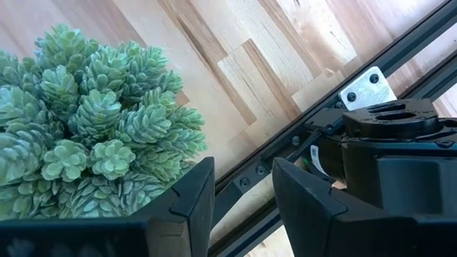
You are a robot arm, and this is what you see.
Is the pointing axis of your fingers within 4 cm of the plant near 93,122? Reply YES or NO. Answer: NO
